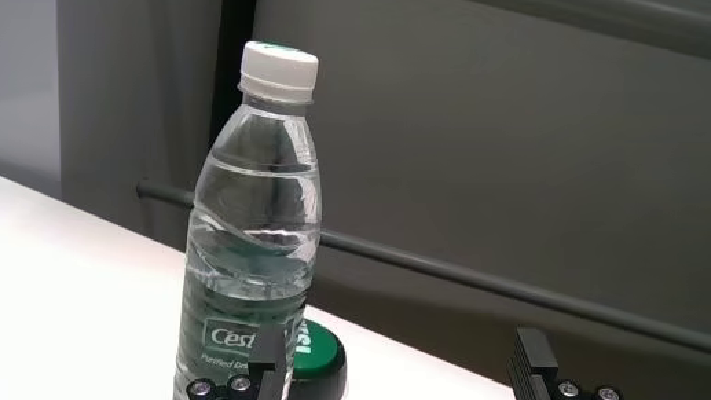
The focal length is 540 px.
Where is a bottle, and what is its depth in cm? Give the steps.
Position in the image: (255, 220)
Edges: (187, 247), (312, 265)
Apparent size = √((312 - 187)² + (265 - 247)²) = 126 px
True size ≈ 5.8 cm
Distance = focal length × true size / apparent size = 540 × 5.8 / 126 = 24.9 cm
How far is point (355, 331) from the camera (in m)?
0.474
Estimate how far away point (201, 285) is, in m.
0.249
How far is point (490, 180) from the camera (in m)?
0.851
